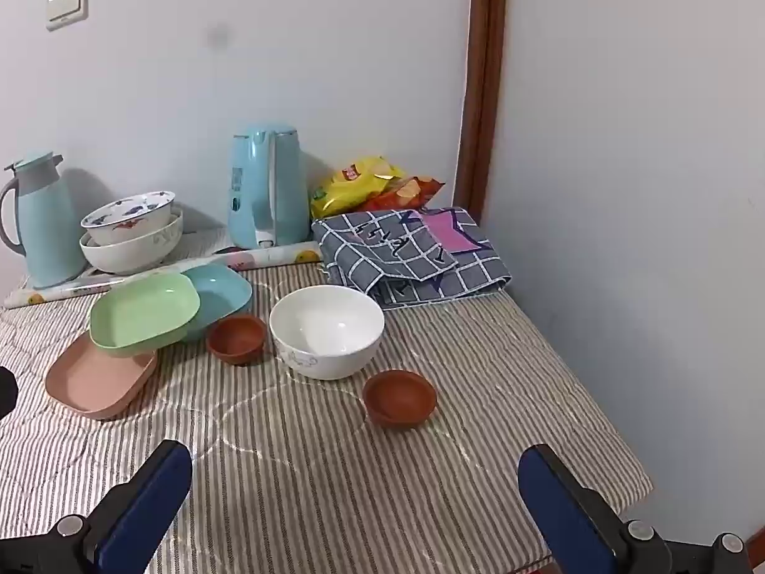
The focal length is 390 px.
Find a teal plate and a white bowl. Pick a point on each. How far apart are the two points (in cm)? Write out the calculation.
Teal plate: pixel (223, 290), depth ~ 52.6 cm
White bowl: pixel (328, 329), depth ~ 44.7 cm
Difference across the image ~ 16.6 cm
Depth difference = 52.6 - 44.7 = 7.9 cm
Distance = sqrt(difference across the image**2 + depth difference**2) = sqrt(16.6**2 + 7.9**2) = 18.4 cm
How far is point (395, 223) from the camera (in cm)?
58.1
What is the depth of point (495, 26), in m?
0.53
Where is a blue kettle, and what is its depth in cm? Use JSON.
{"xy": [269, 200], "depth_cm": 52.2}
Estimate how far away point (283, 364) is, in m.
0.43
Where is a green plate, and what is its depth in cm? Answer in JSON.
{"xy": [147, 313], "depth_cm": 44.0}
